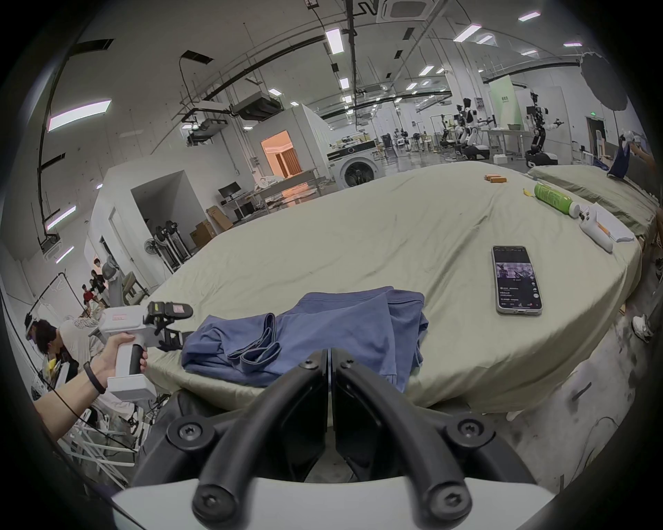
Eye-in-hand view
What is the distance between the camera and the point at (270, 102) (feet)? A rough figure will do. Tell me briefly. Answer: Around 15 ft.
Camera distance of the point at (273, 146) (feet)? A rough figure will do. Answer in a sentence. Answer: Its depth is about 21 ft.
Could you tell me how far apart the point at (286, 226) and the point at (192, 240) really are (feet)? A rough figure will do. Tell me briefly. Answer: Around 21 ft, point to point.
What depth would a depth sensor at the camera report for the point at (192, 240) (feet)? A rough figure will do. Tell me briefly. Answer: 18 ft or so.
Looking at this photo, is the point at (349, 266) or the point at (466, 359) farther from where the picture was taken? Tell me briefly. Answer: the point at (349, 266)
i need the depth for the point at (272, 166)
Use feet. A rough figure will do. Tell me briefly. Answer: Somewhere near 22 ft.
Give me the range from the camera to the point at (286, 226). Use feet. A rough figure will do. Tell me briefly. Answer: Roughly 3 ft from the viewpoint.
